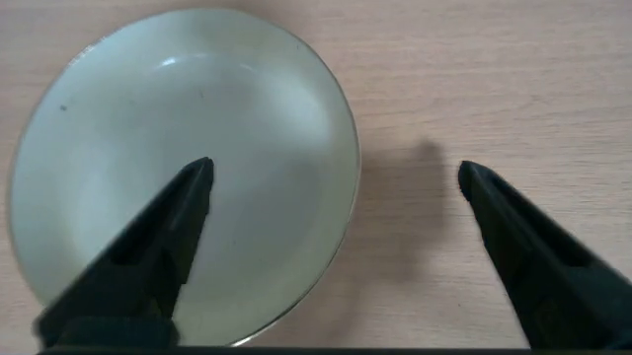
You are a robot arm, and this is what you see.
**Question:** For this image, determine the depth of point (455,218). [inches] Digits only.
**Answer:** 5.5

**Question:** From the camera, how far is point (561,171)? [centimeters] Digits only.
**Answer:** 14.3

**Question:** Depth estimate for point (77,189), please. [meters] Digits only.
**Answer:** 0.158

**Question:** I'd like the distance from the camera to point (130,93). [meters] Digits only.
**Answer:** 0.172

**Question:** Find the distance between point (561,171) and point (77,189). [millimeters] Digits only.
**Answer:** 228

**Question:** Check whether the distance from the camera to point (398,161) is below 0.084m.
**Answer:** no

